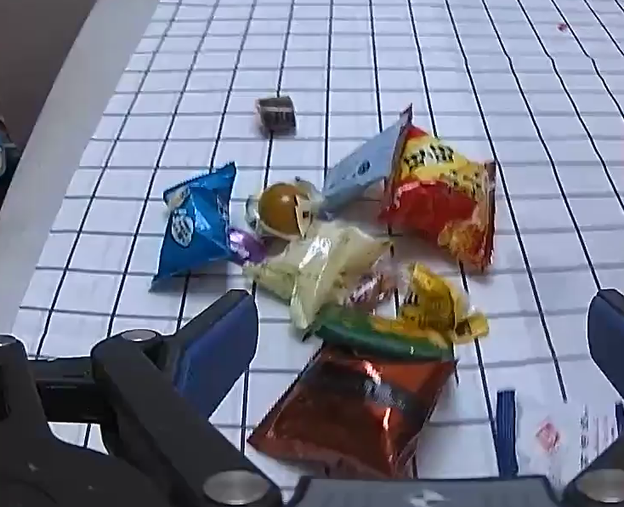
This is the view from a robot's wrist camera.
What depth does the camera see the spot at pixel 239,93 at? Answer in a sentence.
The camera is 593 millimeters from the spot at pixel 239,93.
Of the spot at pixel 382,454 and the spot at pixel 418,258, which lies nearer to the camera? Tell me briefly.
The spot at pixel 382,454, it seems.
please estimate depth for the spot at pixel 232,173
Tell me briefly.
Around 438 millimeters.
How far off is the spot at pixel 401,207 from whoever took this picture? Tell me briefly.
Estimated at 403 millimeters.
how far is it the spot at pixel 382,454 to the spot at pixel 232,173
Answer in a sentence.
That's roughly 225 millimeters.
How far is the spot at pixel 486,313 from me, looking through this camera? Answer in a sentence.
I'd say 405 millimeters.
